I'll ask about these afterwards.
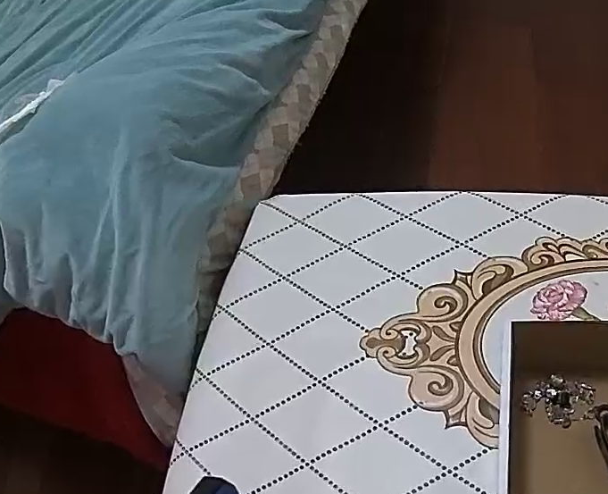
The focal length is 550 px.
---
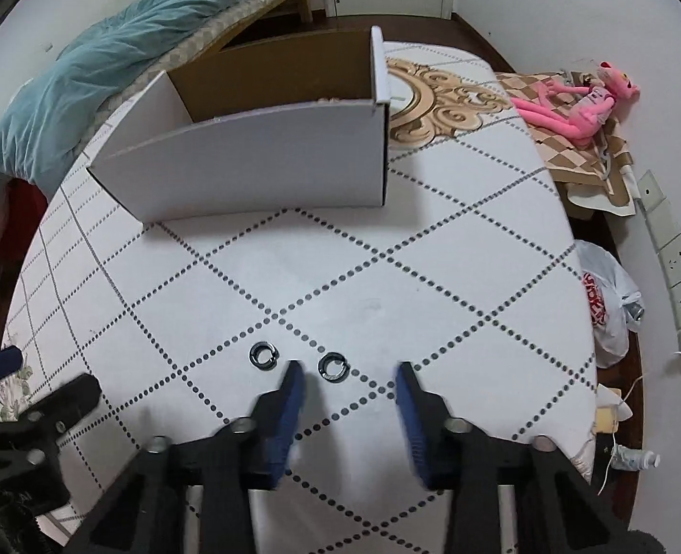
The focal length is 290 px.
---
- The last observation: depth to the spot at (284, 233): 0.167 m
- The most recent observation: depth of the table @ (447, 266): 0.148 m
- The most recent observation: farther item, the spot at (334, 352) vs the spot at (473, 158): the spot at (473, 158)
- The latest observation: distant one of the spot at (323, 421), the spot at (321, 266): the spot at (321, 266)
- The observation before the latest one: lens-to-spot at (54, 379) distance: 0.623 m
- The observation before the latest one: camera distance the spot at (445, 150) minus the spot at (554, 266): 0.783 m
